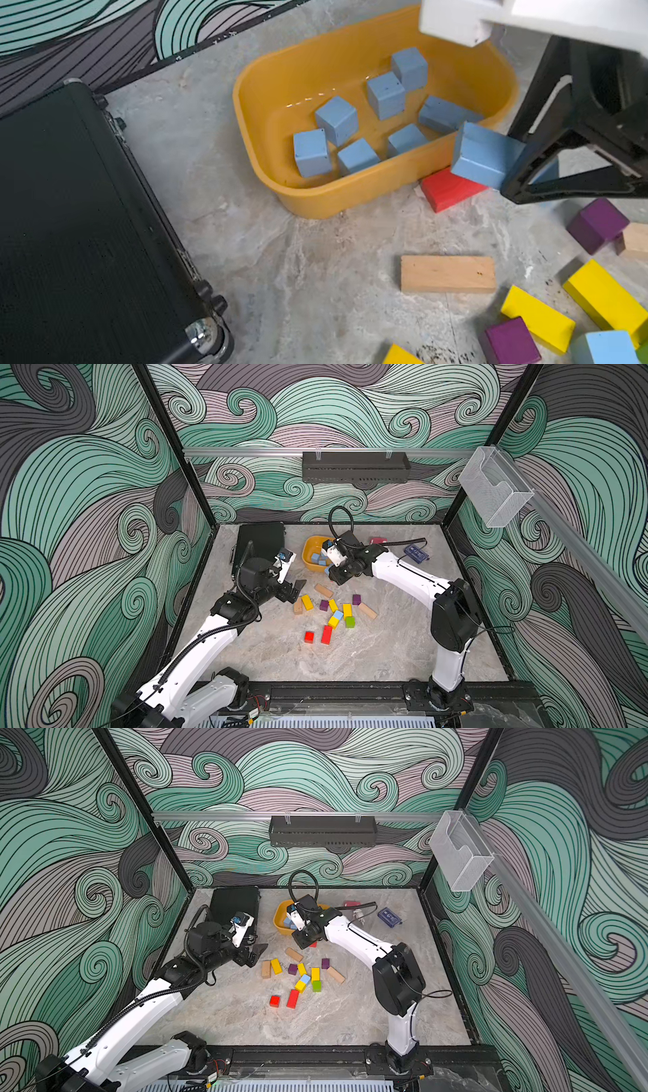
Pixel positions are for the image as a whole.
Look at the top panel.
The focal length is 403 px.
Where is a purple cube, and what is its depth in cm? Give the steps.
Pixel: (508, 347)
Edges: (485, 356), (531, 336)
Size in pixels = sqrt((531 - 485)**2 + (356 - 336)**2) = 50 px
True size ~ 3.5 cm
Depth = focal length * true size / size in pixels = 403 * 3.5 / 50 = 28.2 cm
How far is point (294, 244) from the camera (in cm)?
36.2
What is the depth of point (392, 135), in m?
0.378
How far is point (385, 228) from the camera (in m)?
0.365
